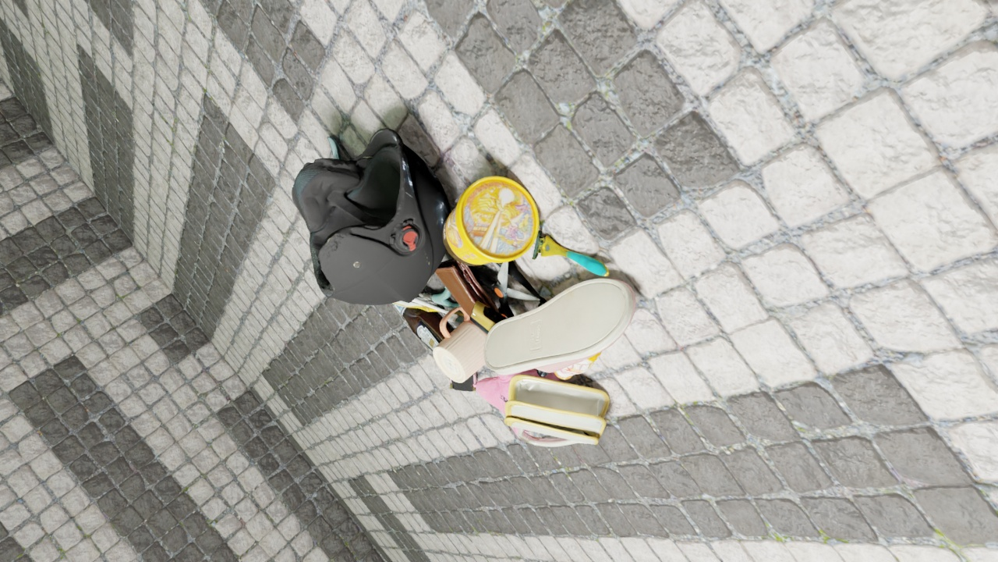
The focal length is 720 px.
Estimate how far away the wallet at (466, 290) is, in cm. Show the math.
Endpoints: (454, 260), (494, 311)
Actual span ≈ 10.8 cm
Span in pixels = √((494 − 454)² + (311 − 260)²) = 65 px
Depth = focal length × actual span / span in pixels = 720 × 10.8 / 65 = 119.6 cm
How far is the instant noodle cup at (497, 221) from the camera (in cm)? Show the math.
Endpoints: (444, 224), (540, 224)
Actual span ≈ 13.7 cm
Span in pixels = 540 − 444 = 96 px
Depth = focal length × actual span / span in pixels = 720 × 13.7 / 96 = 102.8 cm
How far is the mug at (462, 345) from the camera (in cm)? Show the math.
Endpoints: (459, 308), (459, 383)
Actual span ≈ 13.2 cm
Span in pixels = 383 − 308 = 75 px
Depth = focal length × actual span / span in pixels = 720 × 13.2 / 75 = 126.7 cm
